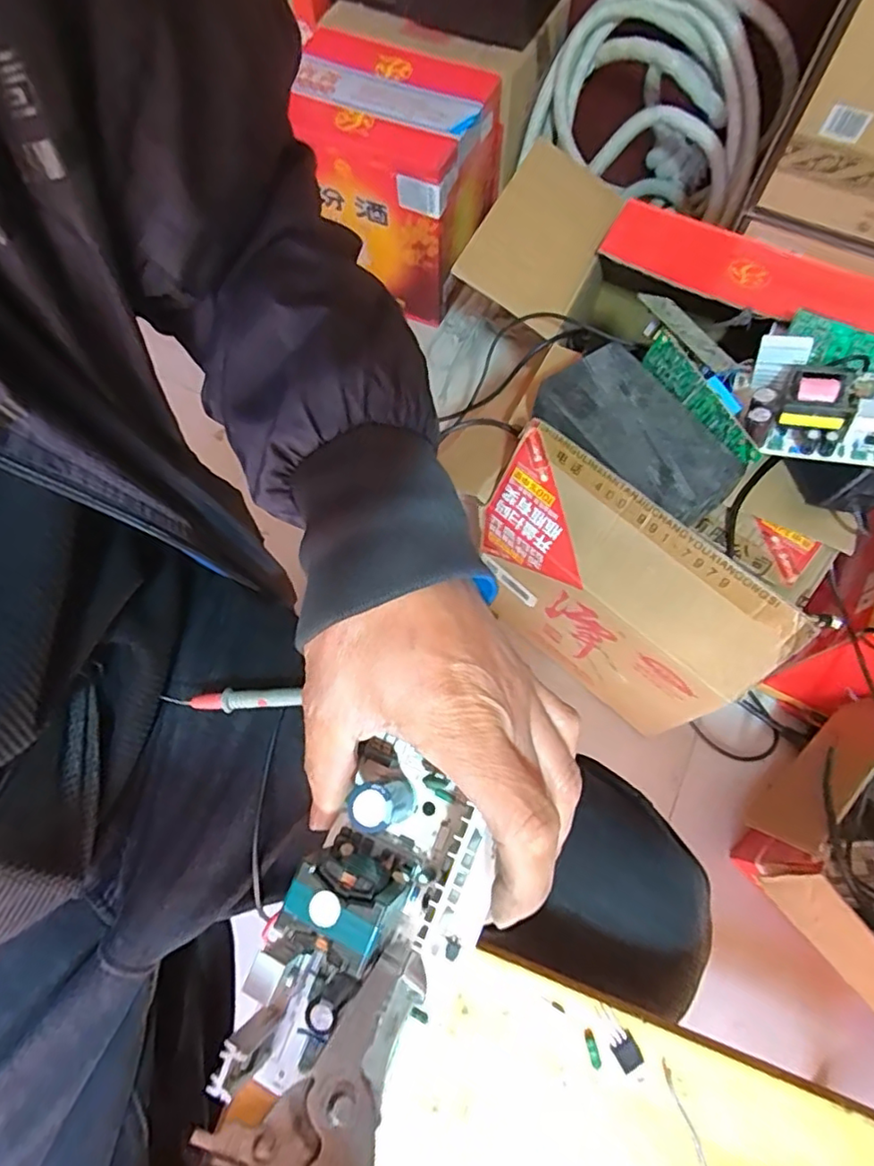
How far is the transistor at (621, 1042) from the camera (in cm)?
23.9
